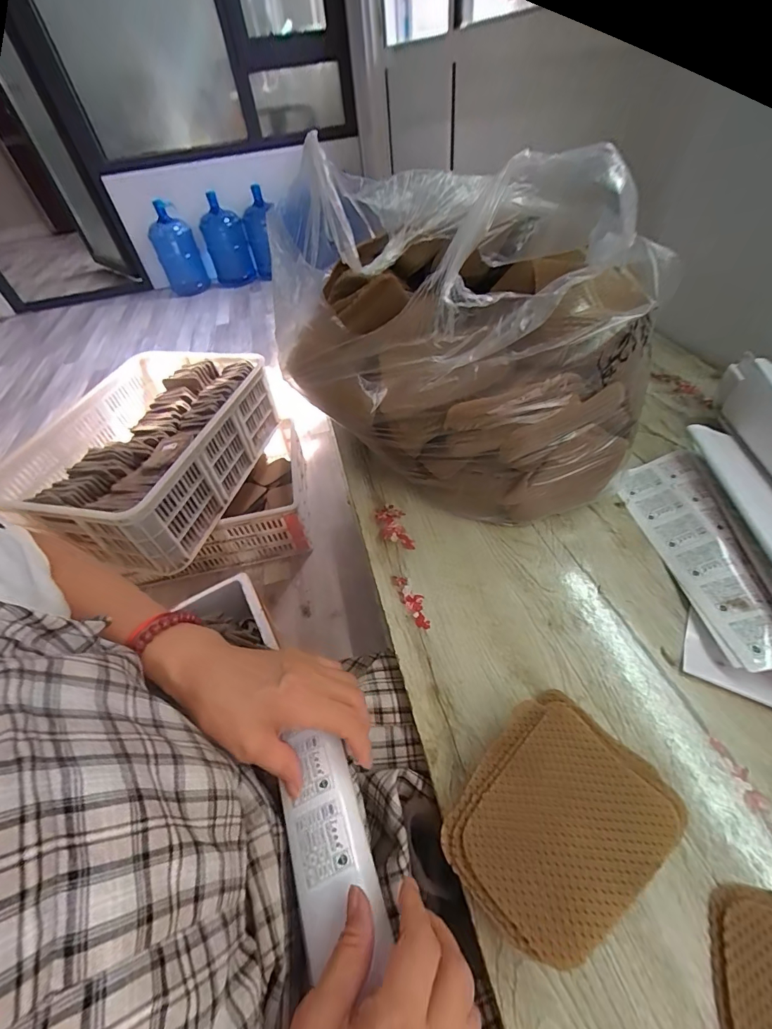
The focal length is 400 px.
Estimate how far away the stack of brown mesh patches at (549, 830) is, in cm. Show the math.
Opposite edges: (625, 746), (487, 917)
Real size ~ 15.1 cm
Apparent size = sqrt((625 - 487)**2 + (917 - 746)**2) = 220 px
Depth = focal length * real size / apparent size = 400 * 15.1 / 220 = 27.5 cm
